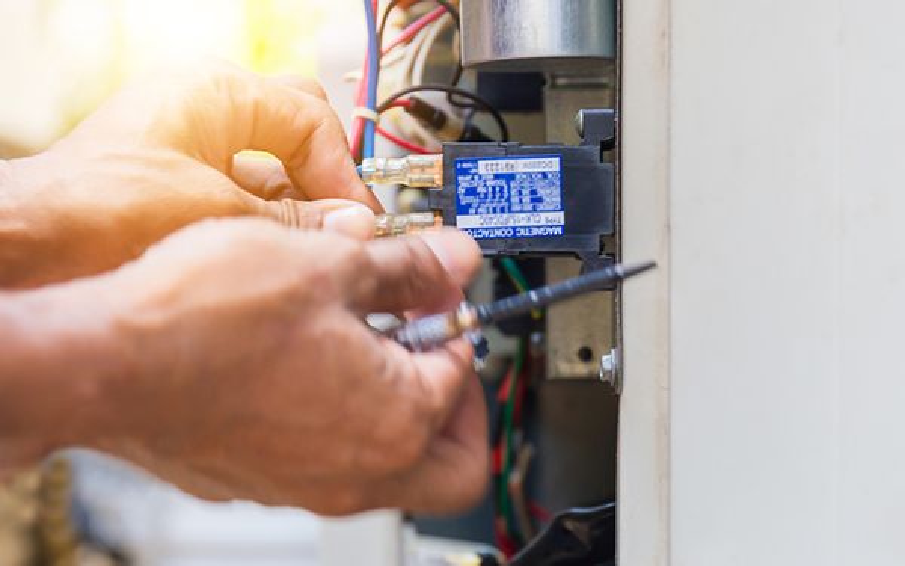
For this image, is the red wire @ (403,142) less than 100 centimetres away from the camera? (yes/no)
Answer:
yes
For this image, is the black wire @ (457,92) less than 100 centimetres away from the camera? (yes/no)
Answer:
yes
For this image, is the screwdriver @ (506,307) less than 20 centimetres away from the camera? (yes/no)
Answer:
no
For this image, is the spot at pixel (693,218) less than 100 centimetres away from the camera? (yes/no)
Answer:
yes
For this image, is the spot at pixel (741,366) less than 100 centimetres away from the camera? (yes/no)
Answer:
yes
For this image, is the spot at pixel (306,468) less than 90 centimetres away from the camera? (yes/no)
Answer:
yes
